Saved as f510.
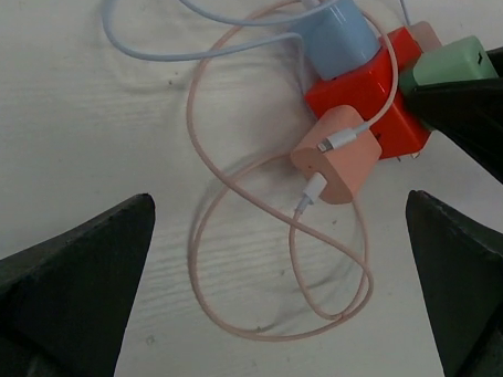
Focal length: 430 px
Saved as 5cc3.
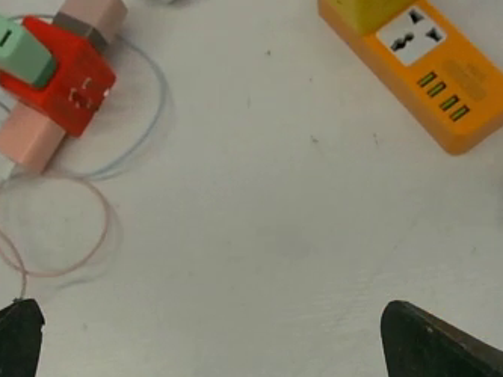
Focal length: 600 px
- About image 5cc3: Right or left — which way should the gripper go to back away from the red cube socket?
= right
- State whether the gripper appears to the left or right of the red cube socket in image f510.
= left
